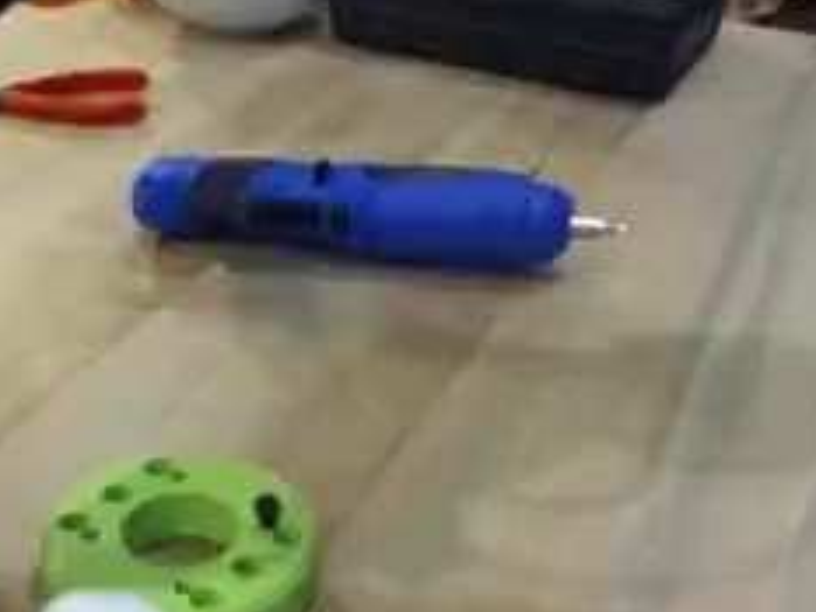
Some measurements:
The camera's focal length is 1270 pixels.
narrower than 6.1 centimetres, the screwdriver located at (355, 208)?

Yep.

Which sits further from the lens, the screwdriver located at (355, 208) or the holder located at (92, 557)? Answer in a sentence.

It's the screwdriver.

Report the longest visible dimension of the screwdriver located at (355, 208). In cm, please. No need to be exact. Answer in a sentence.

That's around 24 centimetres.

